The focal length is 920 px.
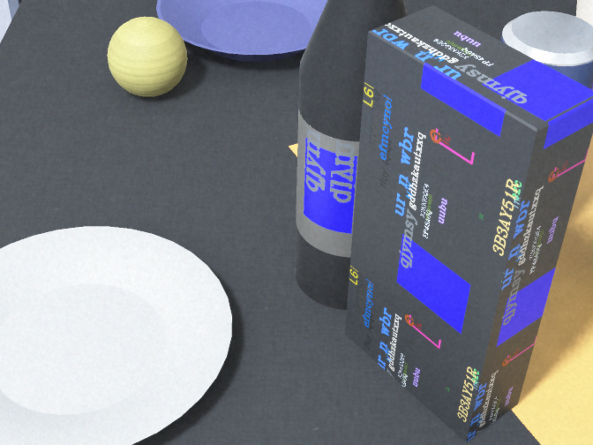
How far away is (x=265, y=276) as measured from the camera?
0.54m

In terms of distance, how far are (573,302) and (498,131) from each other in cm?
21.2

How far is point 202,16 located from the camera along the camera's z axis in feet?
2.49

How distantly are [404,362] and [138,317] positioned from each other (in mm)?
147

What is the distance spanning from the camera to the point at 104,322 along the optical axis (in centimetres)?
50.1

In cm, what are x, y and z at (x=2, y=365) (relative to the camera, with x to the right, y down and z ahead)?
(-15.2, 7.4, 47.7)

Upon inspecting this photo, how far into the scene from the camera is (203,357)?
47.1 cm

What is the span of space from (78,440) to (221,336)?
89mm

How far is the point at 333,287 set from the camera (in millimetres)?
507

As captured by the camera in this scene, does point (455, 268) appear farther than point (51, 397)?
No

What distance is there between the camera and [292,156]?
0.62m

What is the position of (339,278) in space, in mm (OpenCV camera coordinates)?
(23, 30, 502)

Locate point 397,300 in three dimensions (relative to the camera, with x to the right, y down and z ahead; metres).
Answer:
(0.049, 0.038, 0.447)

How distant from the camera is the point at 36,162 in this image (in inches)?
24.17

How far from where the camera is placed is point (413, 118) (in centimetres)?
38.2

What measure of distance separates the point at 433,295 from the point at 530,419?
9.4 centimetres

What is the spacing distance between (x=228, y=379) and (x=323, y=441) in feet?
0.20

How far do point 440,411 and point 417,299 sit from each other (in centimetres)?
6.4

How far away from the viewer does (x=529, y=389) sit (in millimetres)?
476
